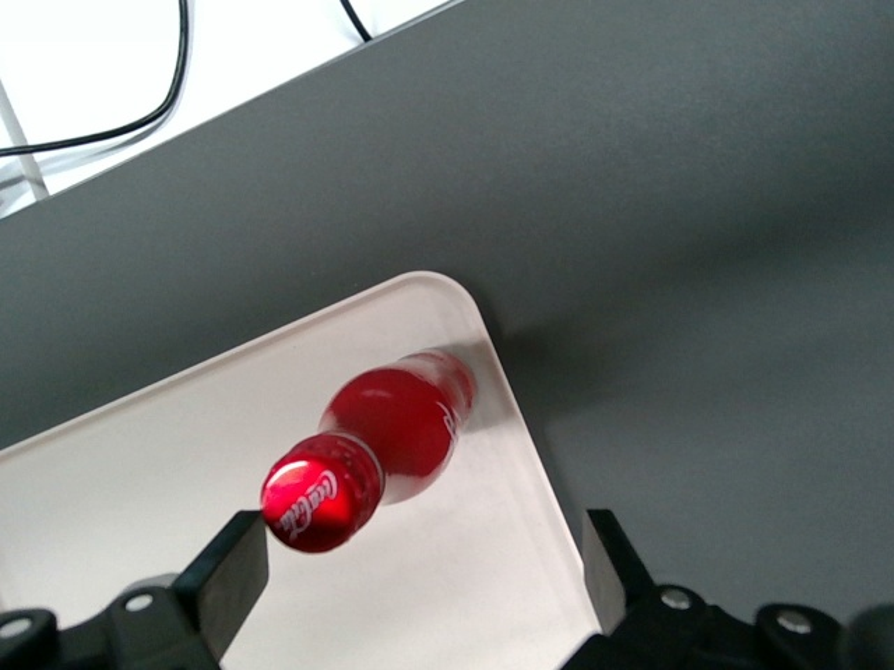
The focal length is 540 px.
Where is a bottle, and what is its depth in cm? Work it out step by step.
Location: (383, 443)
Opposite edges: (327, 407), (415, 494)
Apparent size = √((415 − 327)² + (494 − 407)²) = 124 px
Actual size ≈ 4.3 cm
Depth = focal length × actual size / apparent size = 540 × 4.3 / 124 = 18.7 cm
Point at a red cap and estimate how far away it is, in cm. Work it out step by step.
Location: (321, 492)
Opposite edges: (275, 535), (368, 450)
Apparent size = √((368 − 275)² + (535 − 450)²) = 126 px
Actual size ≈ 3.1 cm
Depth = focal length × actual size / apparent size = 540 × 3.1 / 126 = 13.3 cm
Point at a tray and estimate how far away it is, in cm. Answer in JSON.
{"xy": [461, 575], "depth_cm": 31.5}
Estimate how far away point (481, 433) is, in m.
0.311
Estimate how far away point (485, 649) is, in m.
0.313
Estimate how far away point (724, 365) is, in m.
0.296
